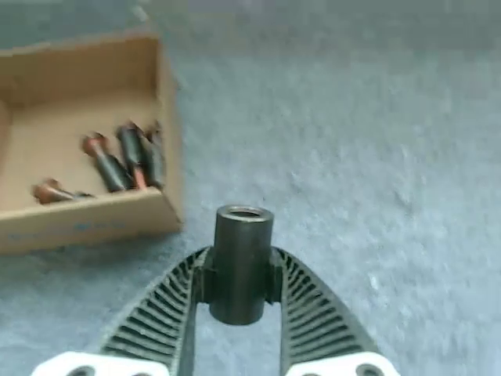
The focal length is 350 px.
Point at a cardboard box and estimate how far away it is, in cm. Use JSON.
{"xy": [66, 90], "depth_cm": 29.9}
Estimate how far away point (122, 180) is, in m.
0.26
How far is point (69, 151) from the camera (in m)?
0.30
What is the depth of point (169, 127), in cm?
26.2
